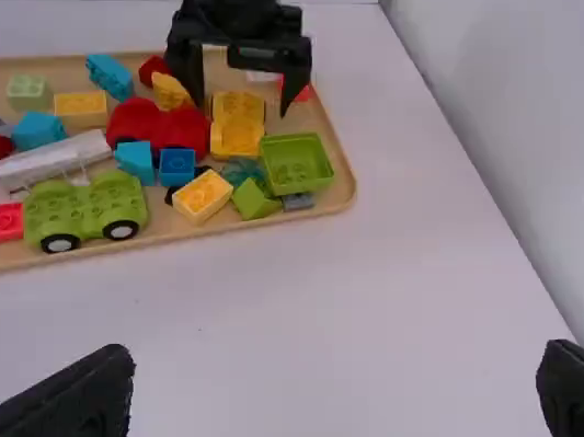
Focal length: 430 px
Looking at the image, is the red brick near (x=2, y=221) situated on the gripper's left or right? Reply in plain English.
From the hand's current position, the red brick near (x=2, y=221) is to the left.
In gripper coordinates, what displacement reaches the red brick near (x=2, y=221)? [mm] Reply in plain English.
The hand-frame displacement from the fingertips to the red brick near (x=2, y=221) is 286 millimeters left, 96 millimeters down and 250 millimeters forward.
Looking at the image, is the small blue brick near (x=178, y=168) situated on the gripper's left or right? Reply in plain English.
From the hand's current position, the small blue brick near (x=178, y=168) is to the left.
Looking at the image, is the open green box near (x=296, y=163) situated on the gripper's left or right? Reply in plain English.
From the hand's current position, the open green box near (x=296, y=163) is to the left.
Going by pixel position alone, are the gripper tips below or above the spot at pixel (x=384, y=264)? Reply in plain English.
In the picture, the gripper tips are below the spot at pixel (x=384, y=264).
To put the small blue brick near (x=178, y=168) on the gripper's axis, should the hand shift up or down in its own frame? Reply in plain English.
For pointing at the small blue brick near (x=178, y=168), the required vertical shift in the gripper frame is down.
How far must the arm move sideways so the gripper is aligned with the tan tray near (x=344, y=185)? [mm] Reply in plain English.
To be in line with the tan tray near (x=344, y=185), the fingertips should slide 7 millimeters right.
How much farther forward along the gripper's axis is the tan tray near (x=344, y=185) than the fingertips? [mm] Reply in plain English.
The remaining forward travel before the fingers are even with the tan tray near (x=344, y=185) is 369 millimeters.
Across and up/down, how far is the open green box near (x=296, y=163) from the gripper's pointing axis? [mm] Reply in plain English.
Aligning the claw with the open green box near (x=296, y=163) in the gripper frame takes 43 millimeters left and 79 millimeters down.
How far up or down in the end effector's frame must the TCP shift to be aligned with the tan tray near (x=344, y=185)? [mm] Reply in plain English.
The up/down offset of the tan tray near (x=344, y=185) from the tool axis, in the end effector's frame, is 112 millimeters down.
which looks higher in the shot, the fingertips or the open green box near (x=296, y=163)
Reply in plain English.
The open green box near (x=296, y=163) is higher in the shot.
